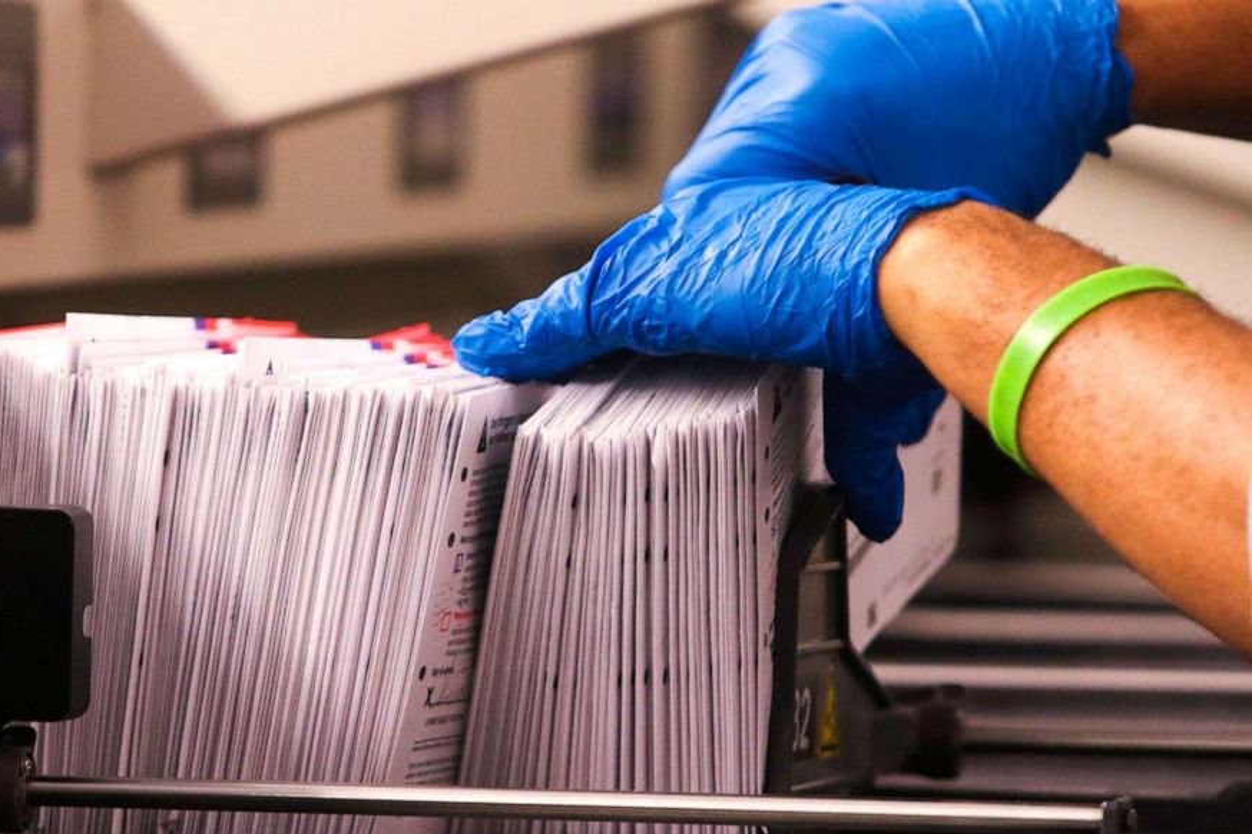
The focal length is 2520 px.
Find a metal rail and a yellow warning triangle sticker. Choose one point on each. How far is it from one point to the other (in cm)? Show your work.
Metal rail: at (576, 803), depth ≈ 66.2 cm
Yellow warning triangle sticker: at (830, 715), depth ≈ 81.5 cm
Difference across the image ≈ 8.5 cm
Depth difference = 81.5 - 66.2 = 15.3 cm
Distance = √(difference across the image² + depth difference²) = √(8.5² + 15.3²) = 17.5 cm
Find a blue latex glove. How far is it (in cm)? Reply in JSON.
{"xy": [749, 311], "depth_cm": 74.1}
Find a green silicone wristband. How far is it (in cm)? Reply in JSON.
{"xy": [1050, 333], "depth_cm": 65.8}
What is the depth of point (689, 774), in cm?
73.6
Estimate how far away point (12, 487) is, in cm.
74.9
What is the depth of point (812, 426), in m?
0.83
